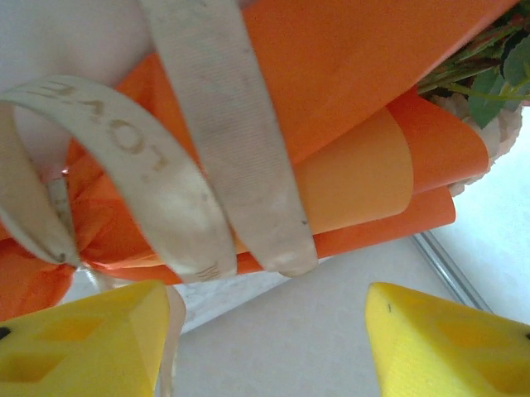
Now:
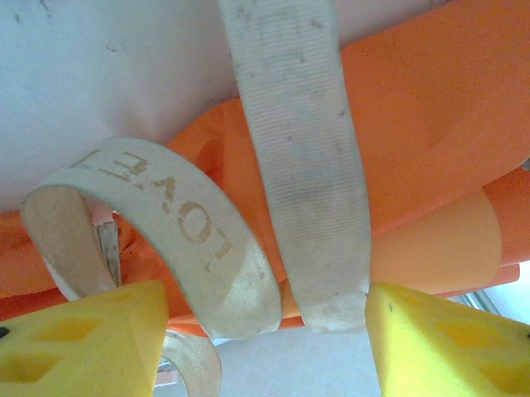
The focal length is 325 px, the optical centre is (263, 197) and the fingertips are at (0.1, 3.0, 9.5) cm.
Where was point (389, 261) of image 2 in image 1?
[317, 190]
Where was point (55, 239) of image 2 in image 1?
[0, 183]
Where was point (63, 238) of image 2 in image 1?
[8, 183]
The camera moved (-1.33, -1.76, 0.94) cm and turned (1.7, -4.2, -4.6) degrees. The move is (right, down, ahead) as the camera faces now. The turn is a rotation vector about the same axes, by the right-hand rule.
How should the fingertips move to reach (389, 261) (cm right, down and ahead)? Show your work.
Same point in image 1: (317, 190)
Lens distortion: small
Without the rotation = (317, 190) rotated by (-1.7, 4.2, 4.6) degrees = (342, 205)
Shift in y = 205 − 261 = -56 px
Pixels from centre = 205 − 197 = 8 px
Depth = (focal length × move down − pixels from centre × move ahead) ÷ shift = (325 × (-1.76) − 8 × 0.94) ÷ (-56) = (-572 − 7.52) ÷ (-56) = -579.52 ÷ (-56) = 10.3 cm
Right of the camera = (x − centre x) × depth ÷ focal length = (389 − 263) × 10.3 ÷ 325 = 4.0 cm
Down from the camera = (y − centre y) × depth ÷ focal length = (261 − 197) × 10.3 ÷ 325 = 2.0 cm
Offset = (right, down, depth) − fingertips = (4.0, 2.0, 10.3) − (0.1, 3.0, 9.5) = (3.9, -1.0, 0.8) cm
If I closed now, would that point be between the fingertips? maybe
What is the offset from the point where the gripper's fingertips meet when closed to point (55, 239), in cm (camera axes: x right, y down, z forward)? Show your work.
Same point in image 1: (0, 183)
Lens distortion: small
Without the rotation = (0, 183) rotated by (-1.7, 4.2, 4.6) degrees = (39, 174)
Shift in y = 174 − 239 = -65 px
Pixels from centre = 174 − 197 = -23 px
Depth = (focal length × move down − pixels from centre × move ahead) ÷ shift = (325 × (-1.76) − (-23) × 0.94) ÷ (-65) = (-572 − (-21.62)) ÷ (-65) = -550.38 ÷ (-65) = 8.5 cm
Right of the camera = (x − centre x) × depth ÷ focal length = (55 − 263) × 8.5 ÷ 325 = -5.4 cm
Down from the camera = (y − centre y) × depth ÷ focal length = (239 − 197) × 8.5 ÷ 325 = 1.1 cm
Offset = (right, down, depth) − fingertips = (-5.4, 1.1, 8.5) − (0.1, 3.0, 9.5) = (-5.5, -1.9, -1.0) cm
If I closed now, would that point be between the fingertips? no
